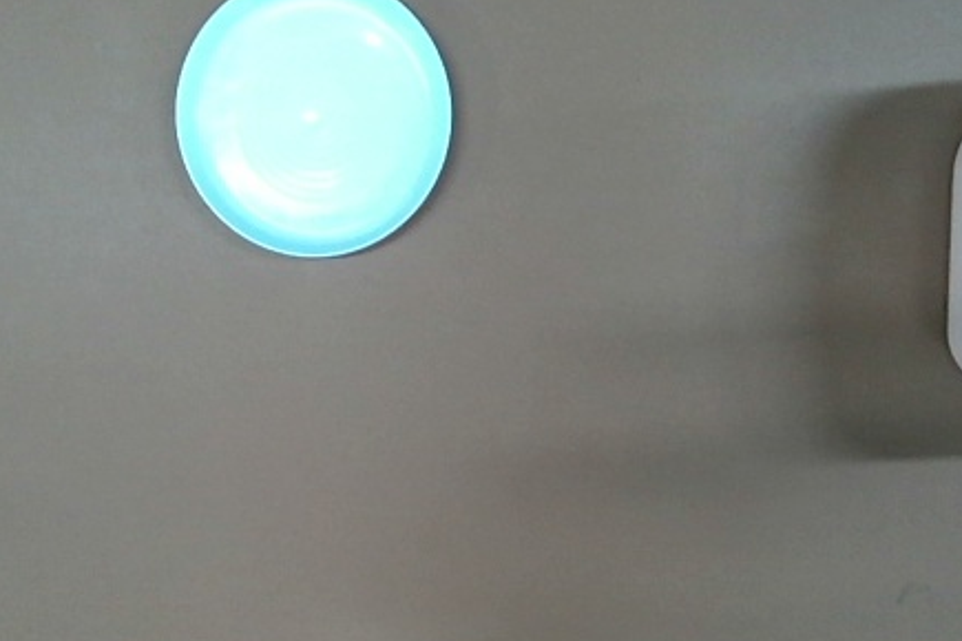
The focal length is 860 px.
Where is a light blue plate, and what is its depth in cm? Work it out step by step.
Position in the image: (310, 89)
Edges: (175, 113), (450, 113)
Size in pixels = 450 - 175 = 275 px
Physical size ≈ 18.4 cm
Depth = focal length × physical size / size in pixels = 860 × 18.4 / 275 = 57.5 cm
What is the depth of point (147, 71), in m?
0.585
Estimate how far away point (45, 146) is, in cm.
59.6
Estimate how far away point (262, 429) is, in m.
0.624
